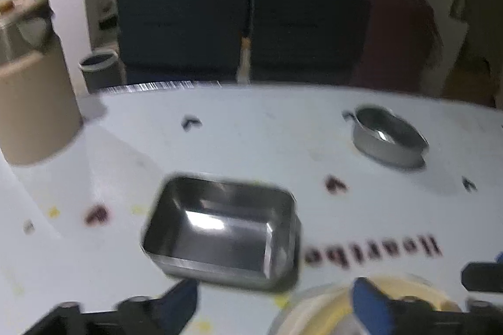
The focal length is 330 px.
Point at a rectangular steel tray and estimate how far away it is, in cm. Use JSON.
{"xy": [228, 232], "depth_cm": 33.6}
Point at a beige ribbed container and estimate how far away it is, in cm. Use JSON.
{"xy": [32, 110], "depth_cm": 31.3}
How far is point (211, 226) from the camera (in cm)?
33.8
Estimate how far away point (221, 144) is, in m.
0.427
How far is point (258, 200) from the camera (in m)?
0.332
